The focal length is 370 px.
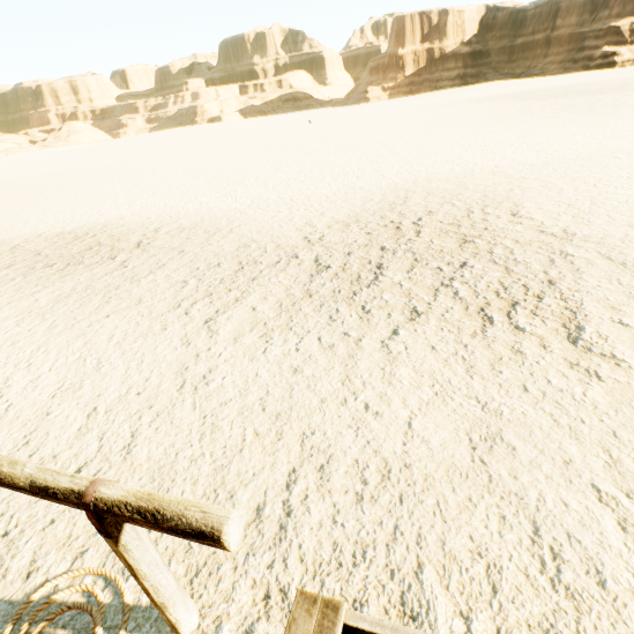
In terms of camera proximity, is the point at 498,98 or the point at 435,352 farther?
the point at 498,98

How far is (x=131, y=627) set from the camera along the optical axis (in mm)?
1825

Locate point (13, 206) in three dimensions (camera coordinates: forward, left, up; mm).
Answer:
(14796, 12165, 4463)

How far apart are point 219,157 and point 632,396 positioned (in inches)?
874

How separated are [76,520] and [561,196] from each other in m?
8.14

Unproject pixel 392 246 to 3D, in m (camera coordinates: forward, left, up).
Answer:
(5.65, -1.16, 1.09)

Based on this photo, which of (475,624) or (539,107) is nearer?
(475,624)

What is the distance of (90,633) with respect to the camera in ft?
5.91

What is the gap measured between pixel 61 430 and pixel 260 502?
1946 mm

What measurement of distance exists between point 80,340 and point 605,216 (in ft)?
24.6

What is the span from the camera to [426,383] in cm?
298

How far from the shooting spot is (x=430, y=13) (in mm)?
72084

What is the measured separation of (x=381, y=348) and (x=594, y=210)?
4.92 meters

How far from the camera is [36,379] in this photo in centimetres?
379

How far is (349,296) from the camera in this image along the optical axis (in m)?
4.44

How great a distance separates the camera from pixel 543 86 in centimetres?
4817

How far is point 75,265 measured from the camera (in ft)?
22.8

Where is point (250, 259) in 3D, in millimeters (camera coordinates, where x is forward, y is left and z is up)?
(5987, 1086, 946)

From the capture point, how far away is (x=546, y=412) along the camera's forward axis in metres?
2.58

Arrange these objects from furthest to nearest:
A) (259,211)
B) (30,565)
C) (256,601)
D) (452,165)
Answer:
(452,165) → (259,211) → (30,565) → (256,601)

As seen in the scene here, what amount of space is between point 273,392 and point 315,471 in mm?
888

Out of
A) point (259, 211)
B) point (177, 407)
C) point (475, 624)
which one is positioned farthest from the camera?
point (259, 211)

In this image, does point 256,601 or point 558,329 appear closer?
point 256,601
